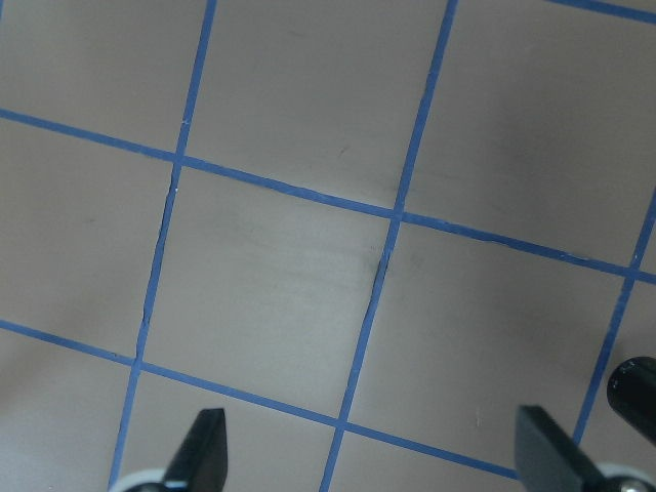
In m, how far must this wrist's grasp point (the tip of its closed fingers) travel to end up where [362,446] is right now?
0.40

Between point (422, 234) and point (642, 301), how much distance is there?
0.749ft

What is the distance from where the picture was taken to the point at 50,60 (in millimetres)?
518

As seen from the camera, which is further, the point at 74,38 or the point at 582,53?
the point at 74,38

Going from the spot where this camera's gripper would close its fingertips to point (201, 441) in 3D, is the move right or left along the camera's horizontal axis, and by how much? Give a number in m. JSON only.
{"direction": "left", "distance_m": 0.046}

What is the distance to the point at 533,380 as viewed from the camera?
0.49 meters

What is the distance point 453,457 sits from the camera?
1.679 feet

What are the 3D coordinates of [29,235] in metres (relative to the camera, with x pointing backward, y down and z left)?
(-0.541, -0.011, 0.347)

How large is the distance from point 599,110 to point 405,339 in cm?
29.9

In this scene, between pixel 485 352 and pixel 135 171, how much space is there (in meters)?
0.42

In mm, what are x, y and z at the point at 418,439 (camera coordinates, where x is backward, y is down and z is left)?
(-514, 211, -94)

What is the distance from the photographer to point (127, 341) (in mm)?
541

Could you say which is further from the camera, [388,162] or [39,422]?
[39,422]

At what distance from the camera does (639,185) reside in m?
0.46

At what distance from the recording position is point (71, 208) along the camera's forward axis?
53.2 centimetres

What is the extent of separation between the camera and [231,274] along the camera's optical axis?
51.9cm

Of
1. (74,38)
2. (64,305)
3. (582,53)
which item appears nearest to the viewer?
(582,53)

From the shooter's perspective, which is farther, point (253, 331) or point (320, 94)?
point (253, 331)

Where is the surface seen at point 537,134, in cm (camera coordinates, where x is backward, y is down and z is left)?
(-47.0, -11.0, -20.3)

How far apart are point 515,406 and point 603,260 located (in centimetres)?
17.5

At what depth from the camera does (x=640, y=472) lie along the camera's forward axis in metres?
0.49

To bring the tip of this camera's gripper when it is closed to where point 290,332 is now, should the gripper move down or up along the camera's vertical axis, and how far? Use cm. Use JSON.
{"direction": "down", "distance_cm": 3.7}

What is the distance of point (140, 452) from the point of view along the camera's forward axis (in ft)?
1.81

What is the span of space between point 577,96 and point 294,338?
0.38m

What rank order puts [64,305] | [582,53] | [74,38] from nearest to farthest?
1. [582,53]
2. [74,38]
3. [64,305]

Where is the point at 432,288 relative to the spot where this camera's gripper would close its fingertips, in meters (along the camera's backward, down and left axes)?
(-0.336, -0.013, -0.092)

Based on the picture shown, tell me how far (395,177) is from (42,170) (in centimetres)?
39.3
